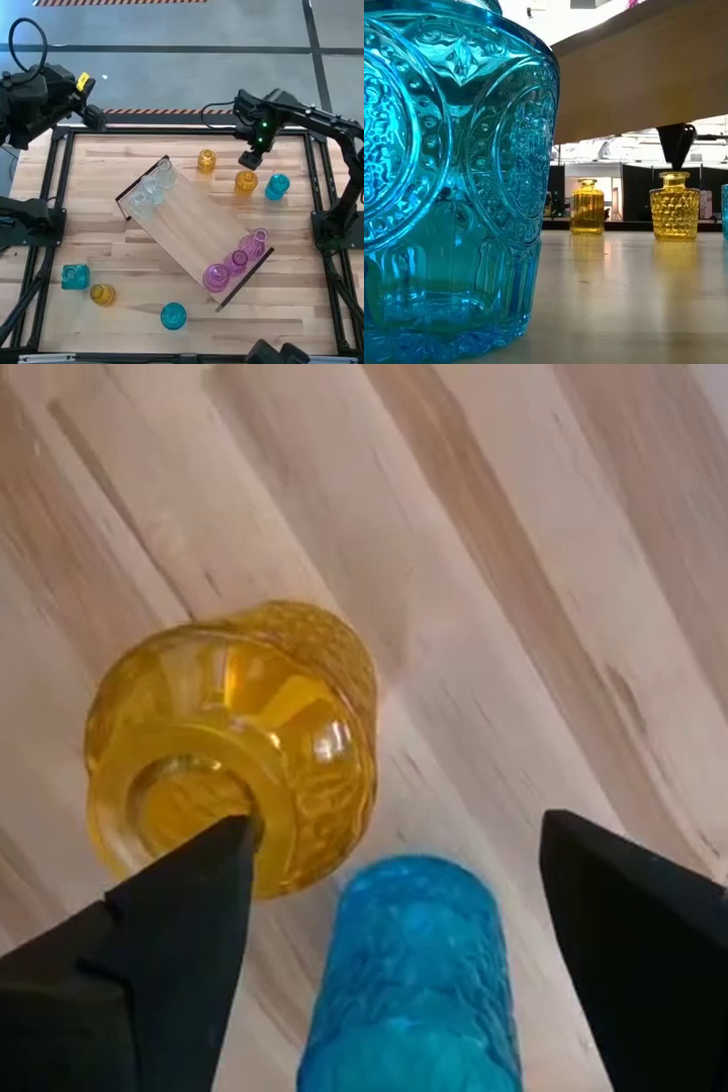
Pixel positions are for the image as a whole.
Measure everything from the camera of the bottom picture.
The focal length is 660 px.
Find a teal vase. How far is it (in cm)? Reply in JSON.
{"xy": [413, 969], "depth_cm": 18.9}
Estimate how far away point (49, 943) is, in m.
0.064
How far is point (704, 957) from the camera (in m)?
0.065
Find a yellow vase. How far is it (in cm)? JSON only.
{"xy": [233, 748], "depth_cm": 13.0}
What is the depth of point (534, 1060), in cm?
26.9
